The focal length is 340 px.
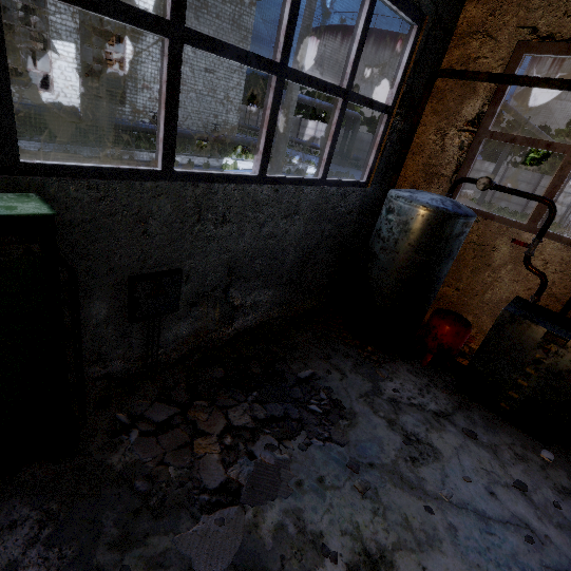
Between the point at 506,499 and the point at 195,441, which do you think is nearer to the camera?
the point at 195,441

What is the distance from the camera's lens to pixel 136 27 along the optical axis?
2666 millimetres

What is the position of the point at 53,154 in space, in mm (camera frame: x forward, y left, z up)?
(14019, 9978, 5583)

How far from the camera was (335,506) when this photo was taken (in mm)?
3520

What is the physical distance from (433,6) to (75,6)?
5050 mm

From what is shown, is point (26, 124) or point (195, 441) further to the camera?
point (26, 124)

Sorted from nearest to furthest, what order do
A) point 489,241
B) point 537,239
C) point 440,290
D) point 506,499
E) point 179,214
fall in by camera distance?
point 179,214 < point 506,499 < point 537,239 < point 489,241 < point 440,290

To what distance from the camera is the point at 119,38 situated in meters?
24.7

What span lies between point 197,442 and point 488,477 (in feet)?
12.1

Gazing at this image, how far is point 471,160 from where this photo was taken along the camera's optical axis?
6.10 m

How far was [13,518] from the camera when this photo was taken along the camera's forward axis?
2668 millimetres

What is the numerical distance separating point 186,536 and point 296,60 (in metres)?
12.1

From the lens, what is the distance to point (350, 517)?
11.3ft

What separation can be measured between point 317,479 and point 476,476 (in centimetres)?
216

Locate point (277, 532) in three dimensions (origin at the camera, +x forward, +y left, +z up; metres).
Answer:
(3.14, 0.09, -2.35)

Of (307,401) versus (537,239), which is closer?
(307,401)

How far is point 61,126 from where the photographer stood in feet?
68.3

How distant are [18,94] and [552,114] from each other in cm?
10009

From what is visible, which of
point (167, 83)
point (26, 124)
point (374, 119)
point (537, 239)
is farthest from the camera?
point (374, 119)

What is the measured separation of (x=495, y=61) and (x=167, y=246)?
5.84m

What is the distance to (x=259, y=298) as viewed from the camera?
5.40m

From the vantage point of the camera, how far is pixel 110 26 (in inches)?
978

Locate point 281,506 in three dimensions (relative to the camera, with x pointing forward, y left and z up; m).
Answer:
(3.37, 0.05, -2.25)
